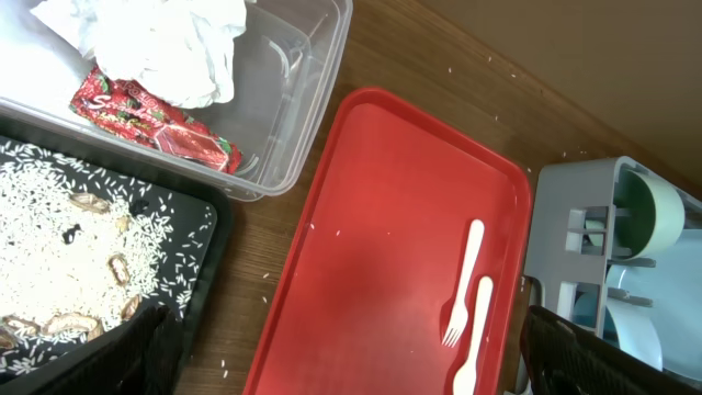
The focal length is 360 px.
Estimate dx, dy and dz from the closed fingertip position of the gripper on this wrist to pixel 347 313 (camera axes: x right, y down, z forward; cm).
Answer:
(-0.4, 8.6, 27.6)

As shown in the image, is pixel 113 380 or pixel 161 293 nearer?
pixel 113 380

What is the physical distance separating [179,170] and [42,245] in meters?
0.115

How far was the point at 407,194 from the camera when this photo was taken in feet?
1.356

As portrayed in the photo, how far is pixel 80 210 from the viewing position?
28.4 centimetres

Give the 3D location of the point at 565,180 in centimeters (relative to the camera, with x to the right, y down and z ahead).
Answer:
(28.9, -2.4, 47.8)

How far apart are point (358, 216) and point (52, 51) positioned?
0.994 feet

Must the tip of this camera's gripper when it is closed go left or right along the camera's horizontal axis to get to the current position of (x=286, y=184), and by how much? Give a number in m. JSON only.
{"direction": "left", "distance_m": 0.046}

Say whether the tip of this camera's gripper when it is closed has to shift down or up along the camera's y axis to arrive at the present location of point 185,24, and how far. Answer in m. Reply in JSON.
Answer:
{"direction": "up", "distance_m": 0.173}

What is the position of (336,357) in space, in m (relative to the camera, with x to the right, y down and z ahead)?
(-0.016, 0.162, 0.363)

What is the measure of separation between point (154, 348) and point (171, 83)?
10.45 inches

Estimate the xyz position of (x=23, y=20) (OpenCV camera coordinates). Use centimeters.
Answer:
(-26.0, -14.1, 28.0)

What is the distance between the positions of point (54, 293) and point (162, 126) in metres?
0.154

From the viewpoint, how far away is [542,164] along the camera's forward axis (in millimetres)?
517

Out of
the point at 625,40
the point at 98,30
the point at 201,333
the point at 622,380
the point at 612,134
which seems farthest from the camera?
the point at 612,134

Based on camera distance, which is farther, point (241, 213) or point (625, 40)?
point (625, 40)

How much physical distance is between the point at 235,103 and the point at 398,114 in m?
0.183

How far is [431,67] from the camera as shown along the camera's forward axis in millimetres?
449

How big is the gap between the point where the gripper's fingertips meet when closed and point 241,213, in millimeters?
266

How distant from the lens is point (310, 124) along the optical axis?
0.885 feet

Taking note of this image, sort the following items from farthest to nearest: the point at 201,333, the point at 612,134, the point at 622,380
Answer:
1. the point at 612,134
2. the point at 201,333
3. the point at 622,380

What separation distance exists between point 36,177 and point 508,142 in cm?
51.5

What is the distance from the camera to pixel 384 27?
425 millimetres

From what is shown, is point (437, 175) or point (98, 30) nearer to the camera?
point (98, 30)

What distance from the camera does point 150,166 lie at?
0.300 meters

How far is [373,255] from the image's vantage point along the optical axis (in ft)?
1.278

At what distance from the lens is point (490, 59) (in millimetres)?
493
